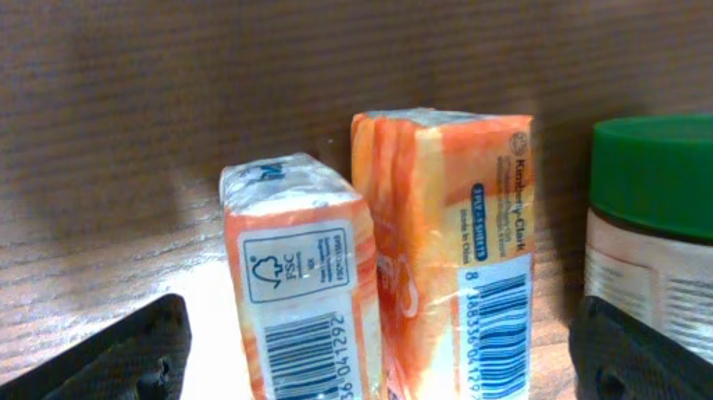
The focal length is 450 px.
Mirror this picture across its horizontal midline: is the green-lidded jar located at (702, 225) now left or right of centre?
Right

For the green-lidded jar to be deleted by the crop, which half of the frame should be trimmed off, right or left?
Right

